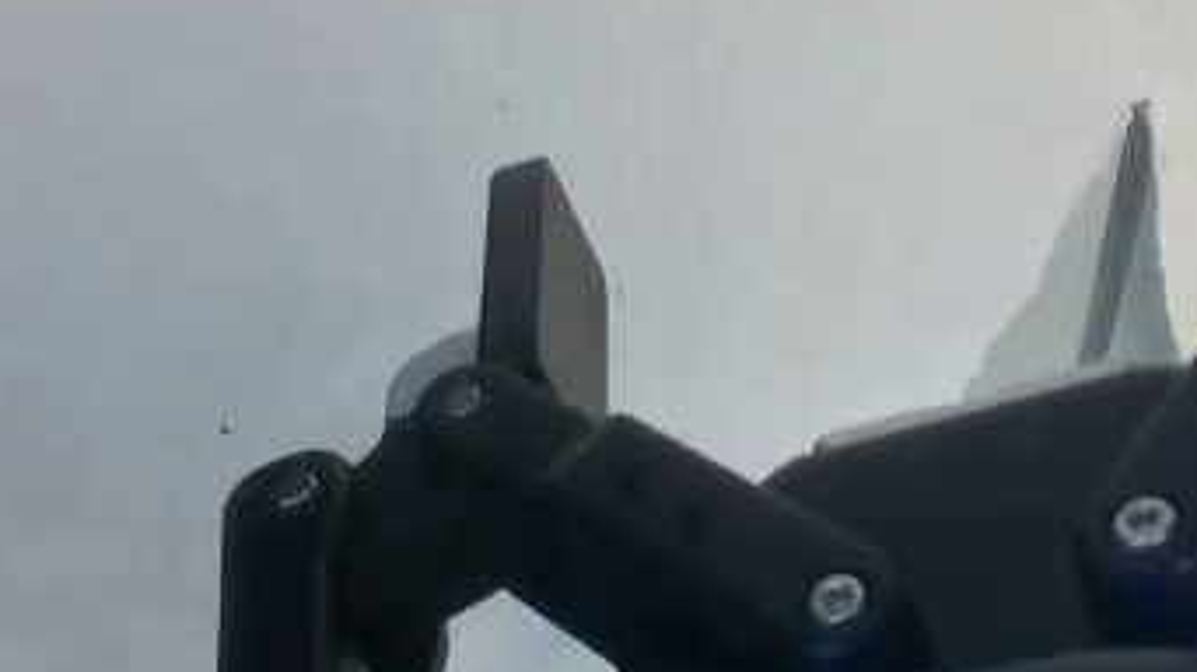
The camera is 505mm above the work surface.
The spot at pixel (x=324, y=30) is 0mm above the work surface.
